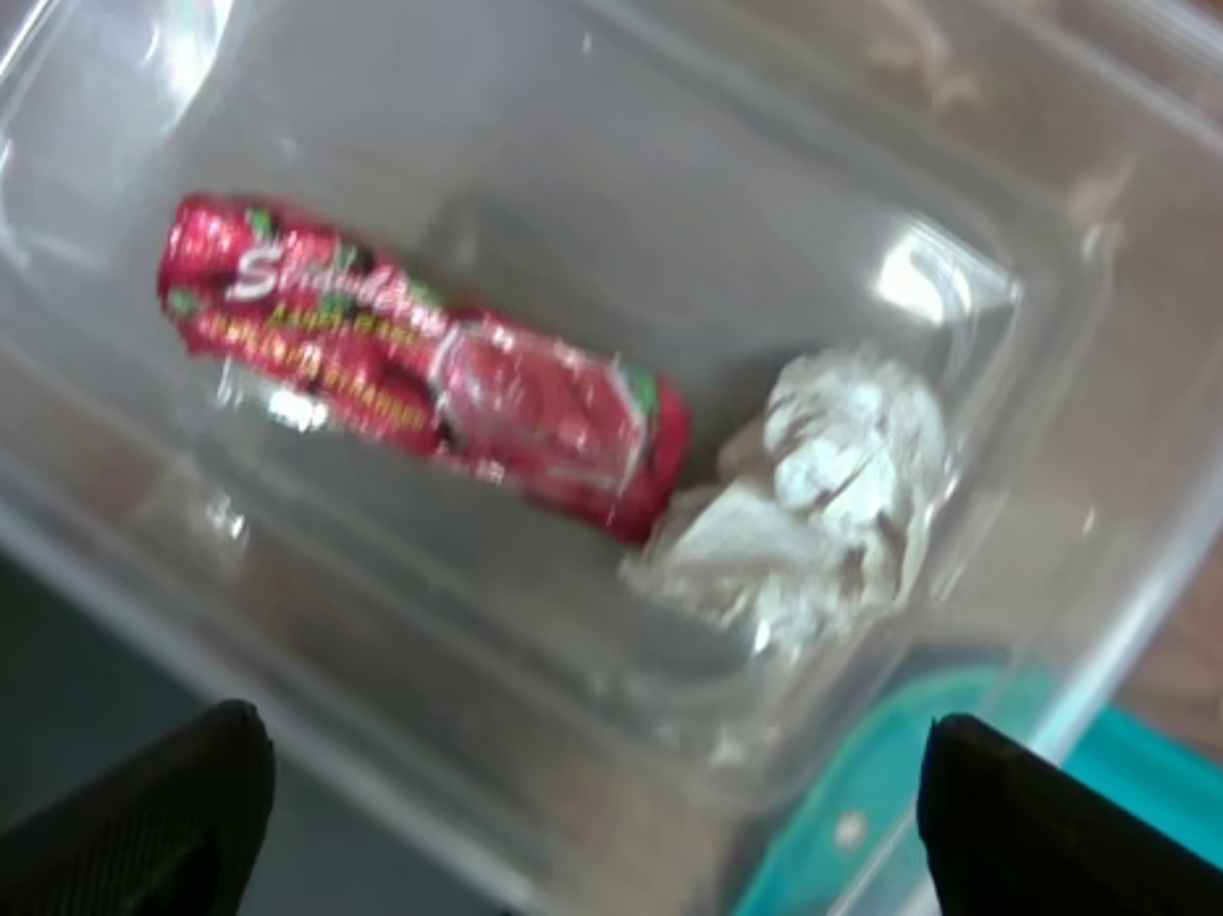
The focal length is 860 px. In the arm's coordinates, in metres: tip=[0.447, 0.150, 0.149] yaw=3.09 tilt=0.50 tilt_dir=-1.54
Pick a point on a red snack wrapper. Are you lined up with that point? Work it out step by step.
Red snack wrapper: pixel (434, 376)
Spot straight below the gripper: (619, 587)
Error right in the picture ≈ -0.046 m
Error up in the picture ≈ 0.056 m
Picture right, in the arm's axes = (cos(yaw), sin(yaw)) = (cos(3.09), sin(3.09)) = (-0.999, 0.052)
Picture up, in the arm's axes = (-sin(yaw), cos(yaw)) = (-0.052, -0.999)
Move = error right * picture right + error up * picture up = -0.046 * (-0.999, 0.052) + 0.056 * (-0.052, -0.999) = (0.043, -0.058) m
New position = tip + move = (0.447, 0.150) + (0.043, -0.058) = (0.490, 0.092) m
Length of the move = sqrt(0.043^2 + (-0.058)^2) = 0.072 m
Lined up (within 0.02 m)? 0.072 >= 0.02, so no
